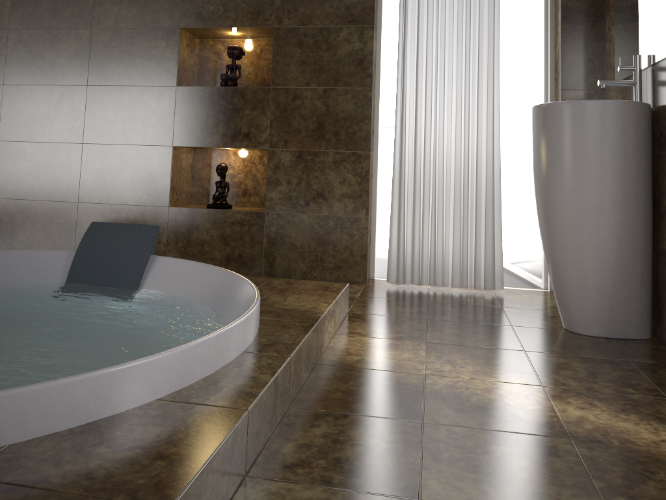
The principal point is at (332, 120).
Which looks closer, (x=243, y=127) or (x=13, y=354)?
(x=13, y=354)

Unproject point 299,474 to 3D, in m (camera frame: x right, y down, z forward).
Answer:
(-0.07, 0.69, 1.10)

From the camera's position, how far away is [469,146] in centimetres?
301

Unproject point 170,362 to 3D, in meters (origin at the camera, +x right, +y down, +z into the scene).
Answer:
(-0.34, 0.50, 1.17)

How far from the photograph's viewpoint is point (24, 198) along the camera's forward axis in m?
3.46

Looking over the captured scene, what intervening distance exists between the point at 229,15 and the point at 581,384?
257cm

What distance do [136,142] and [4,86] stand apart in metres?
0.99

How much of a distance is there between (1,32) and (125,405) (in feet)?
10.7

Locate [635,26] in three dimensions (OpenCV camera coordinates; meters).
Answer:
(1.31, -0.41, 2.43)

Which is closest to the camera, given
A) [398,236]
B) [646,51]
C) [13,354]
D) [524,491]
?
[524,491]

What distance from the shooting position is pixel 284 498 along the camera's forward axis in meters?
1.02

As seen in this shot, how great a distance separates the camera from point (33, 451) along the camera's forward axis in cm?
91

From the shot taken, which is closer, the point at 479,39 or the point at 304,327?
the point at 304,327

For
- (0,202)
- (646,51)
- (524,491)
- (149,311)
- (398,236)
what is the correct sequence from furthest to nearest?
(0,202) → (398,236) → (646,51) → (149,311) → (524,491)

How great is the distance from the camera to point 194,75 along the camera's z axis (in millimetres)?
3608

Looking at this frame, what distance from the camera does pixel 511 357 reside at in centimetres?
188

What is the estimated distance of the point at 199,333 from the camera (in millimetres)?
1724

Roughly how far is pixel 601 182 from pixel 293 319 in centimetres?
124

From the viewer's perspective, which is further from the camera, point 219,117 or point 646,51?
point 219,117

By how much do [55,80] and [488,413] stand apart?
3.14 metres

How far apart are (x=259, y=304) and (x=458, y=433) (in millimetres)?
645

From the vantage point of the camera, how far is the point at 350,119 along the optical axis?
10.3 ft

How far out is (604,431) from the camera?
1.34 meters
